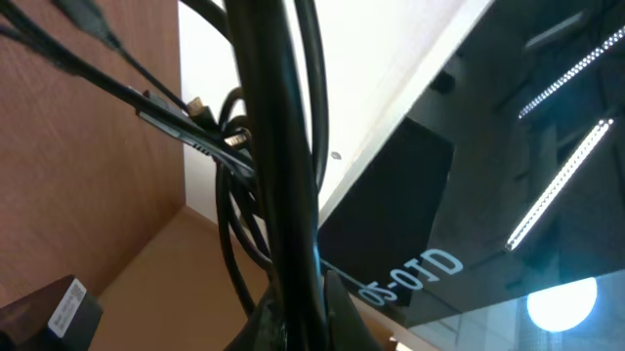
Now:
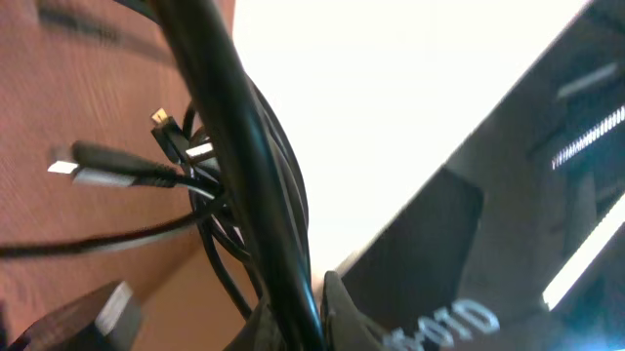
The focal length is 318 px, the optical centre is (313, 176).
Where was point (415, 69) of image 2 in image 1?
[378, 13]
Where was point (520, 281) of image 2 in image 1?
[485, 228]
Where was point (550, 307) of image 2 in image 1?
[510, 249]
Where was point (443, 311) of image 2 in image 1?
[413, 261]
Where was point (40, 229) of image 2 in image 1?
out of view
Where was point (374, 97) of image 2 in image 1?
[337, 46]
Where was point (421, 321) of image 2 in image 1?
[393, 272]
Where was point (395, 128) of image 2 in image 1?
[361, 78]
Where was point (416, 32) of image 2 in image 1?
out of view
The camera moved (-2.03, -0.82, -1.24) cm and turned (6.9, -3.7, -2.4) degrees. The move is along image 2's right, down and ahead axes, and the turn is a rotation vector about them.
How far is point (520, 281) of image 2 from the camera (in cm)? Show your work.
Same point in image 1: (485, 228)
Lens distortion: small
Without the rotation = (485, 228) rotated by (-6.9, 3.7, 2.4) degrees = (515, 279)
Parallax in x = 515 − 520 = -5 px, too small to triangulate
Estimated depth ≈ 65.1 cm
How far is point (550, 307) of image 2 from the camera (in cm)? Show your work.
Same point in image 1: (510, 249)
Lens distortion: small
Without the rotation = (510, 249) rotated by (-6.9, 3.7, 2.4) degrees = (544, 304)
Parallax in x = 544 − 550 = -6 px, too small to triangulate
Estimated depth ≈ 64.7 cm
